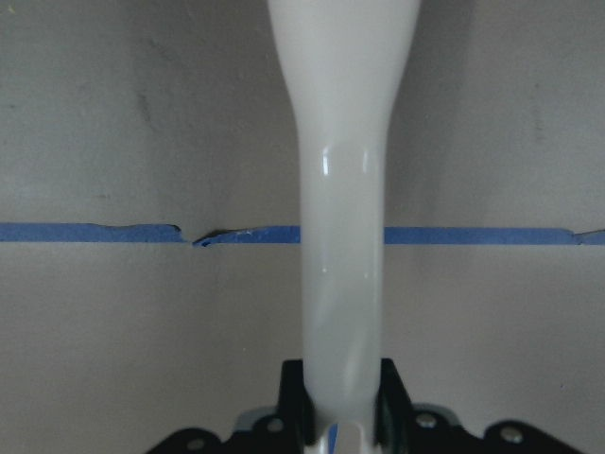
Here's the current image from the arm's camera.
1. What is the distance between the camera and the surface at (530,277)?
23.1 cm
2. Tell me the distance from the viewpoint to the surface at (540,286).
23.5 cm
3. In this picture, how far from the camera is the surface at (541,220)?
21.2 cm
